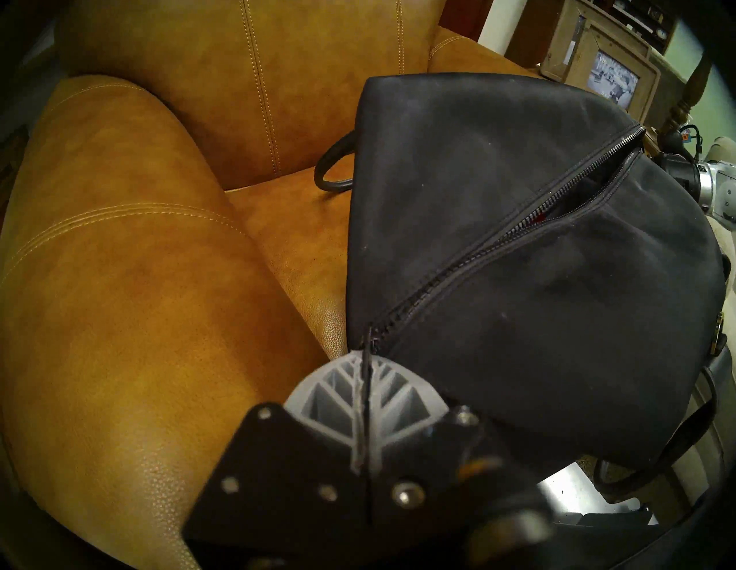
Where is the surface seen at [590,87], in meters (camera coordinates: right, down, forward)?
(0.604, -0.528, 0.596)

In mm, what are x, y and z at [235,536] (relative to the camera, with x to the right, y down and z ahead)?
(-25, 48, 43)

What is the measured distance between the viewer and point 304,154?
0.476 meters

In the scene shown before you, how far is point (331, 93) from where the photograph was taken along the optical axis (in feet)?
1.431

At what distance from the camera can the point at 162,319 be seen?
0.144m

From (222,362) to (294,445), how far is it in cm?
10.3

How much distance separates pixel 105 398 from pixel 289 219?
0.326 metres

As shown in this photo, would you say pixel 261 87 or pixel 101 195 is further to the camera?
pixel 261 87

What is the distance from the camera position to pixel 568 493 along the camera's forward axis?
0.623 metres

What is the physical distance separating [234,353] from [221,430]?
0.046 meters

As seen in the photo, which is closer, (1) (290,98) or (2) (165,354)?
(2) (165,354)

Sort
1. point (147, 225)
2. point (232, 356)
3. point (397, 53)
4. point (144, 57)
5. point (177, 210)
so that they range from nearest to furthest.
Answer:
point (232, 356) < point (147, 225) < point (177, 210) < point (144, 57) < point (397, 53)

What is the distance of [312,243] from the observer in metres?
0.371

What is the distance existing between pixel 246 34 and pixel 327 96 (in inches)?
6.15

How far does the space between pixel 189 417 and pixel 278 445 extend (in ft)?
0.275

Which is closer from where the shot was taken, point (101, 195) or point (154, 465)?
point (154, 465)

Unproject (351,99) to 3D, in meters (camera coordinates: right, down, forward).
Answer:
(-0.026, -0.322, 0.462)

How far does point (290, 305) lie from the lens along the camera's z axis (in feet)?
0.813

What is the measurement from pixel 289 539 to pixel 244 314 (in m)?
0.157

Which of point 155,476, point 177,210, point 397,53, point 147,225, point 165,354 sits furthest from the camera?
point 397,53

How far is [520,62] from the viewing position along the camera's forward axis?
217.0 centimetres

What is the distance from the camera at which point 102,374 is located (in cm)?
11.0

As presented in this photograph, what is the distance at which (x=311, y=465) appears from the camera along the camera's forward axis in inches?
2.42
